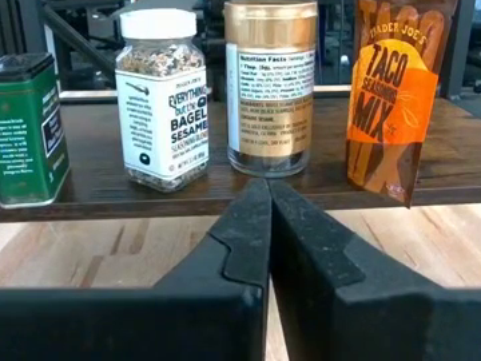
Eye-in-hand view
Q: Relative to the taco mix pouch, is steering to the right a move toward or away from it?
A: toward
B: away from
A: A
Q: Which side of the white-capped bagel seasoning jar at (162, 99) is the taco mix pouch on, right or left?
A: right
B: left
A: A
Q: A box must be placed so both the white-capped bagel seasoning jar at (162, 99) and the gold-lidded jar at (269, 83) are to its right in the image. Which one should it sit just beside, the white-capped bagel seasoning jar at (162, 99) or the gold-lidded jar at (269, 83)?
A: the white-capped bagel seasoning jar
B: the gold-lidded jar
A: A
